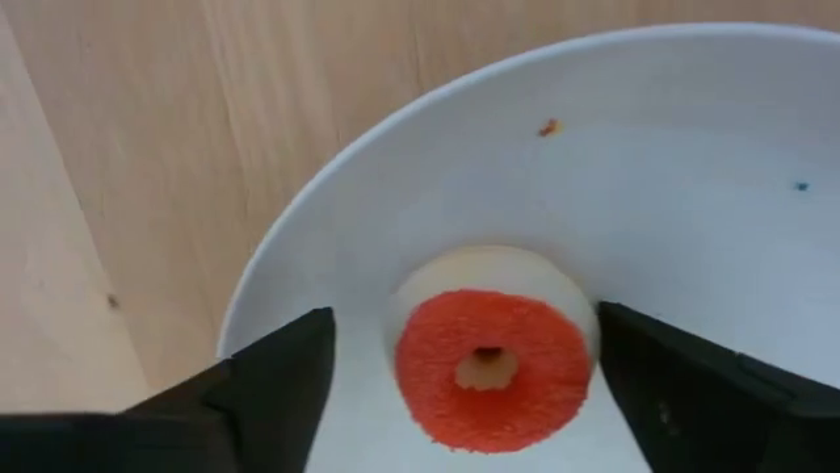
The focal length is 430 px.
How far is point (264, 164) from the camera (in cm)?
10.5
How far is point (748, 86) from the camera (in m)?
0.082
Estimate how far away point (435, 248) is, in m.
0.101
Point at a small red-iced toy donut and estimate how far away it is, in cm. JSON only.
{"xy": [492, 368], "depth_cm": 9.5}
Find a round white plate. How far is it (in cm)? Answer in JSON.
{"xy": [683, 158], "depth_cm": 9.2}
